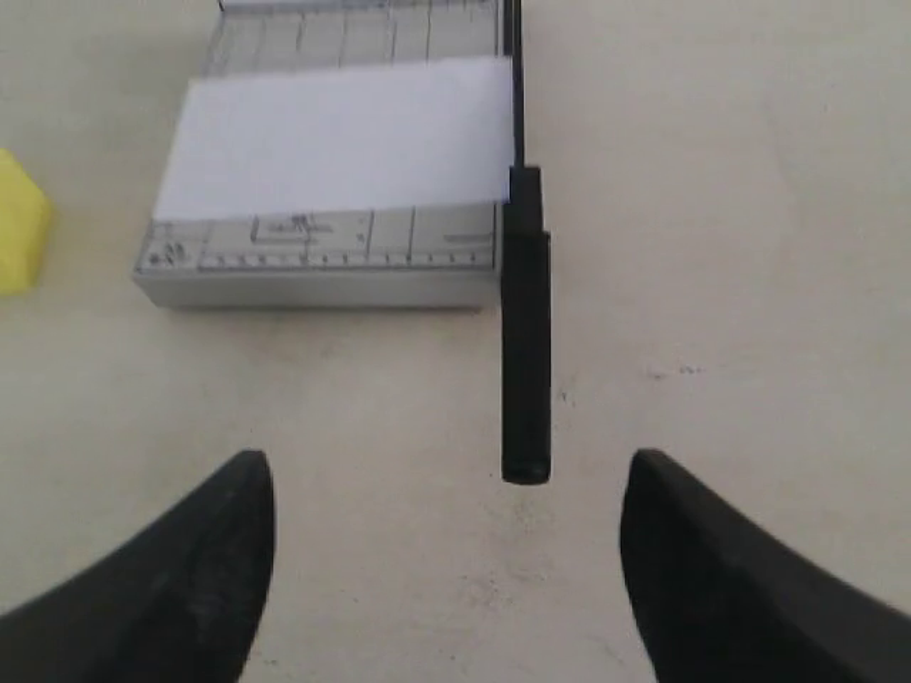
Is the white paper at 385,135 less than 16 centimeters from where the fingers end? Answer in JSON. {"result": false}
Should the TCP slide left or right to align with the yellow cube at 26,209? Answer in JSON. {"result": "left"}
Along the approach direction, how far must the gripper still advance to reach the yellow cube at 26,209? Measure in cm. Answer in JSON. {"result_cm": 28.5}
